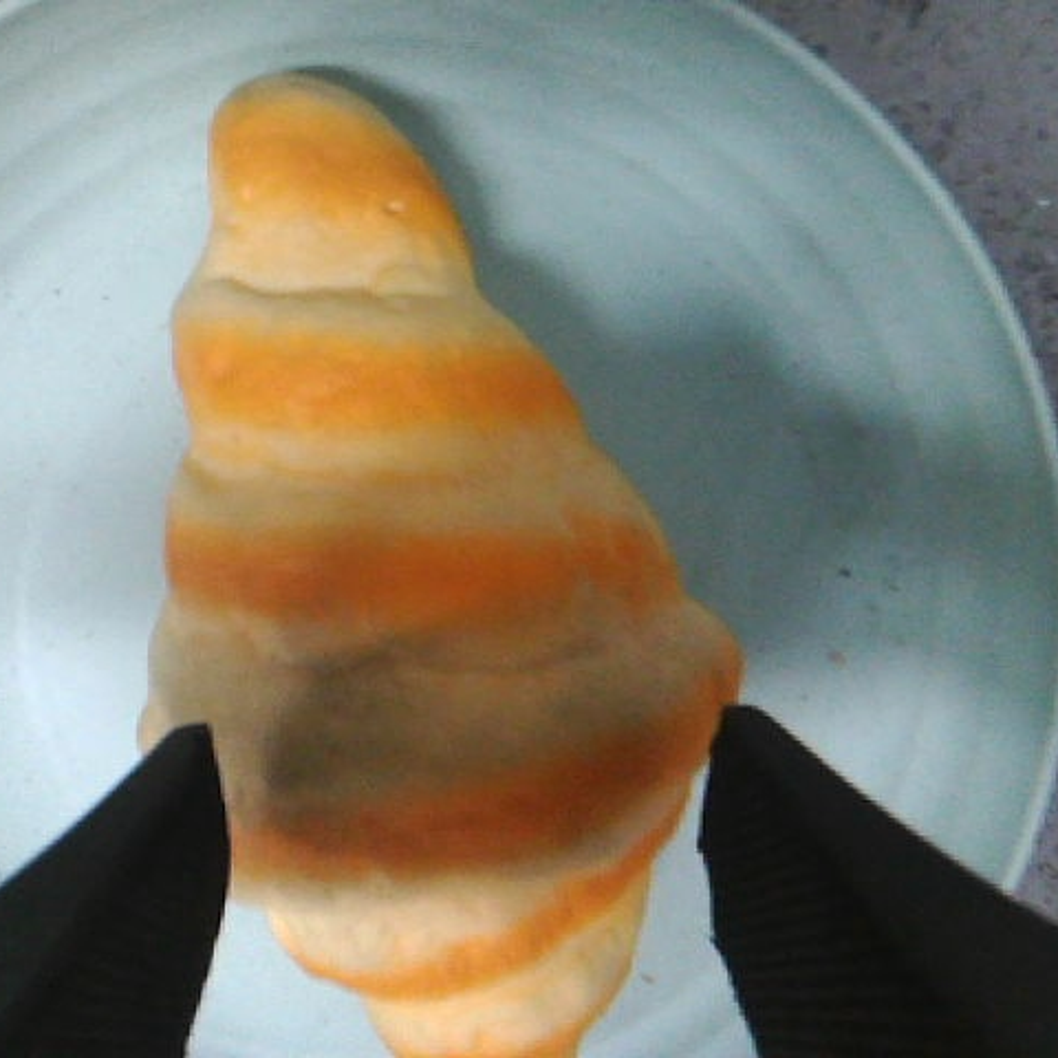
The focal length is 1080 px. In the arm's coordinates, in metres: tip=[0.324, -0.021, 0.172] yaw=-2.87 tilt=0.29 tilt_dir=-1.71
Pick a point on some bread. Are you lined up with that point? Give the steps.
Bread: at (448, 660)
Spot straight below the gripper: (468, 765)
Gap right in the picture ≈ -0.001 m
Gap up in the picture ≈ 0.012 m
Picture right, in the arm's axes = (cos(yaw), sin(yaw)) = (cos(-2.87), sin(-2.87)) = (-0.963, -0.268)
Picture up, in the arm's axes = (-sin(yaw), cos(yaw)) = (0.268, -0.963)
Move = gap right × picture right + gap up × picture up = -0.001 × (-0.963, -0.268) + 0.012 × (0.268, -0.963) = (0.004, -0.011) m
Target = tip + move = (0.324, -0.021) + (0.004, -0.011) = (0.328, -0.032) m
Distance to move = √(0.004² + (-0.011)²) = 0.012 m
Lined up (within 0.02 m)? 0.012 < 0.02, so yes
